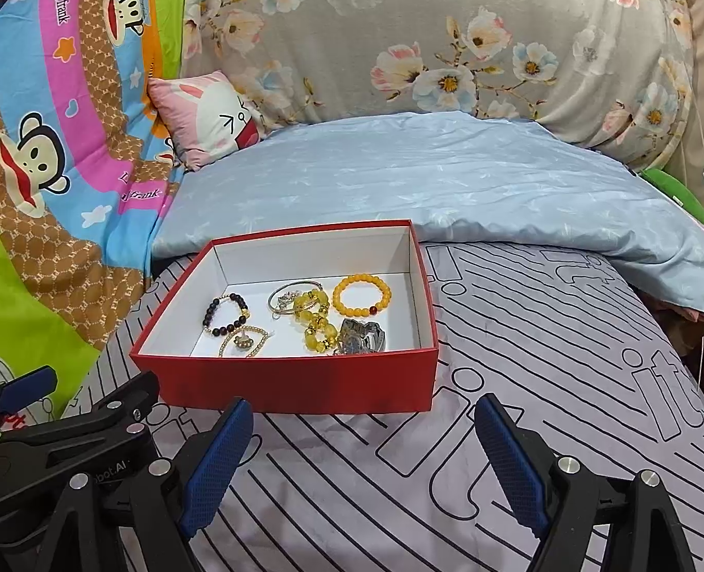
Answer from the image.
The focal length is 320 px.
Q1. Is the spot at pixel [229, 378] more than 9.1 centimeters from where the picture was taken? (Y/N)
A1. Y

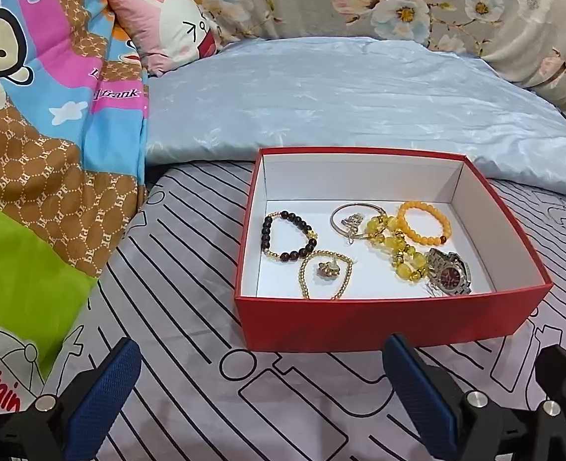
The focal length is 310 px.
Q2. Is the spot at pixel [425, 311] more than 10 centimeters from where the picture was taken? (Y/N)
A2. Y

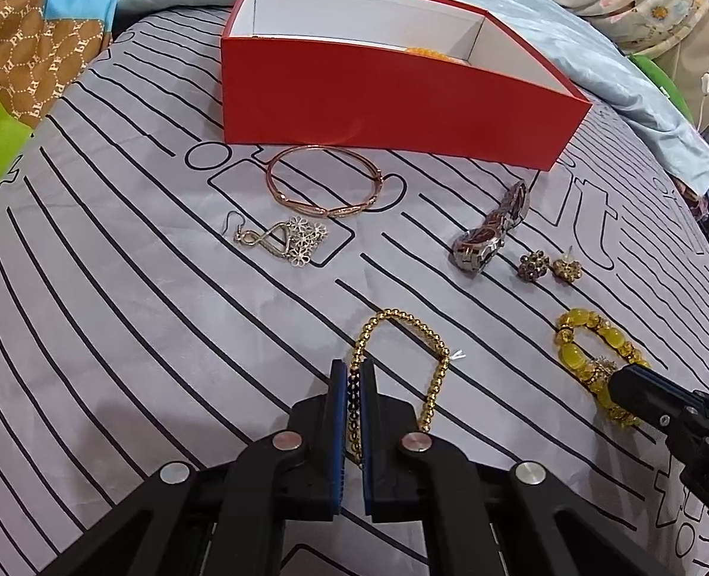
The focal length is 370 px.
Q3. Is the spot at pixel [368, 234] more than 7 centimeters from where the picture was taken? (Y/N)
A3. Y

